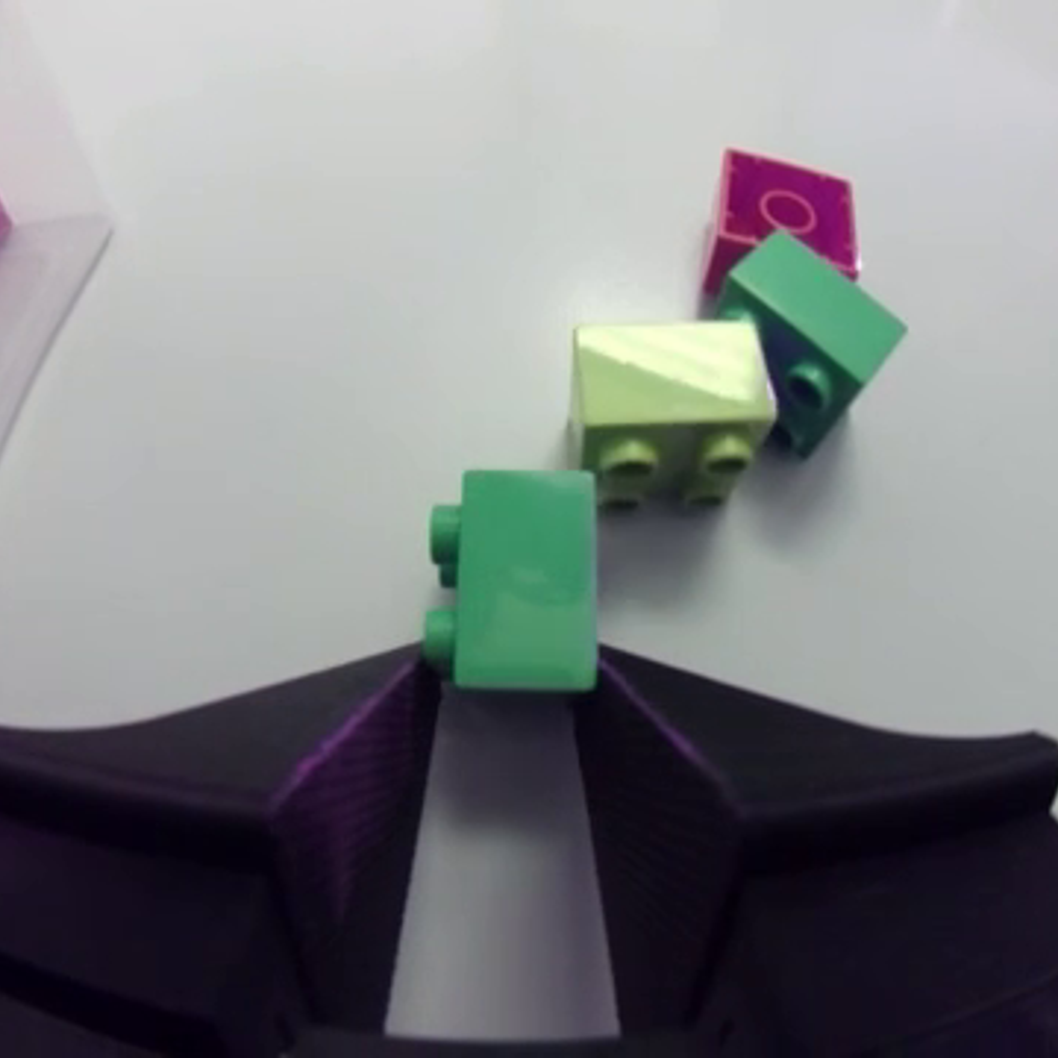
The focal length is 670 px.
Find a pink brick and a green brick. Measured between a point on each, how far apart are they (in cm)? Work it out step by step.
Pink brick: at (783, 195), depth ≈ 13.1 cm
Green brick: at (509, 642), depth ≈ 8.4 cm
Difference across the image ≈ 10.5 cm
Depth difference = 13.1 - 8.4 = 4.7 cm
Total distance = √(difference across the image² + depth difference²) = √(10.5² + 4.7²) = 11.5 cm
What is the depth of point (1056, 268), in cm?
14.7
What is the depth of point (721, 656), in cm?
11.4
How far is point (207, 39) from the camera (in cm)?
21.8
